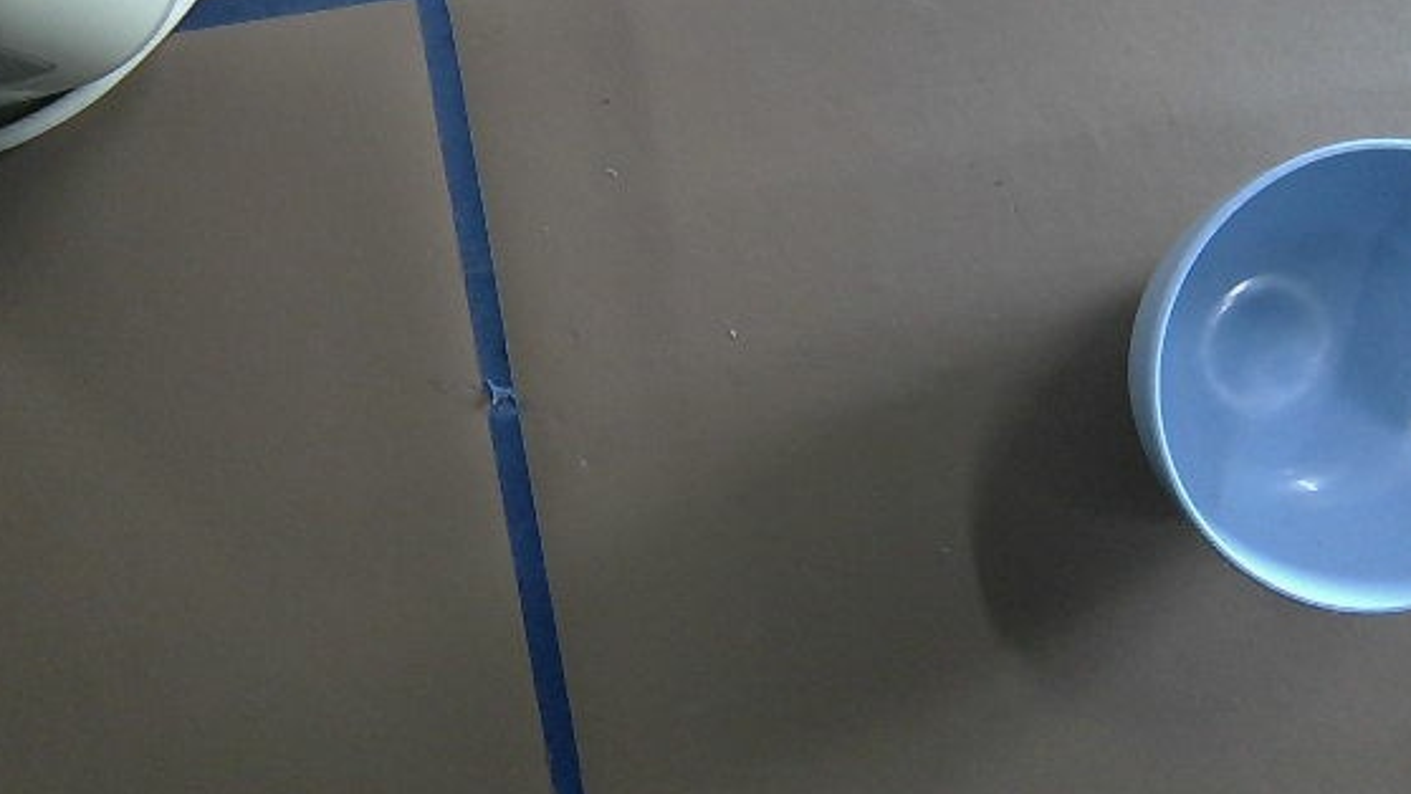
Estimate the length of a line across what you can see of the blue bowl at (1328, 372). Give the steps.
Actual span ≈ 12.6 cm
Opposite edges: (1304, 155), (1304, 600)
Span in pixels = 600 − 155 = 445 px
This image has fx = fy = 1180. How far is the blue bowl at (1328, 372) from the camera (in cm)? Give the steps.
Distance = focal length × actual span ÷ span in pixels = 1180 × 12.6 ÷ 445 = 33.4 cm
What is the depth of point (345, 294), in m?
0.36
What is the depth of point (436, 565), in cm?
36.8
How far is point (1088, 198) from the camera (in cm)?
37.5
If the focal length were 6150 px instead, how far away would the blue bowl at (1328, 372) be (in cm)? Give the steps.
Distance = focal length × actual span ÷ span in pixels = 6150 × 12.6 ÷ 445 = 174.1 cm
